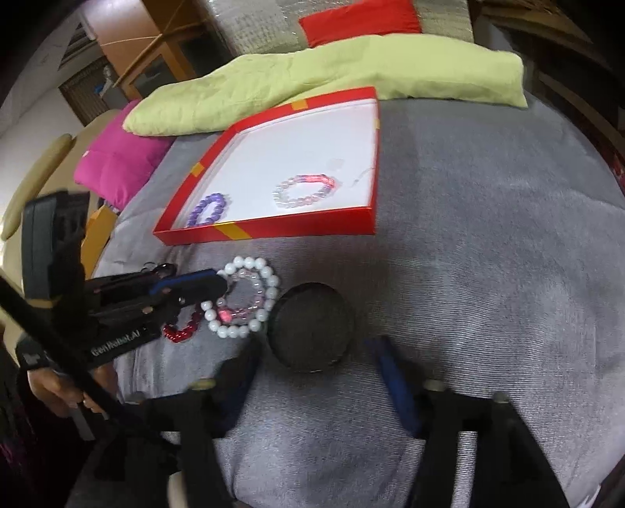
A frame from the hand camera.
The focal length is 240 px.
Question: How far from the camera would you say the spot at (325, 85) is? Roughly is fine.
Answer: Approx. 31 centimetres

Question: How much is the distance from the spot at (172, 428) to the spot at (420, 352)? Roughly is fine.
Answer: Approx. 13 centimetres

Question: How far off is the spot at (193, 320) from whoever took this picture? Roughly is fine.
Answer: Approx. 19 centimetres

Question: Depth to the spot at (172, 428), please. Roughly is fine.
Answer: Approx. 7 centimetres

Question: Need the closer of the spot at (259, 373) and the spot at (420, 352) to the camera.
Answer: The spot at (420, 352)

Question: I'd like the distance from the camera to the spot at (148, 267). Roughly is fine.
Answer: Approx. 27 centimetres

Question: Depth reading at the spot at (221, 147)? Roughly is fine.
Answer: Approx. 35 centimetres

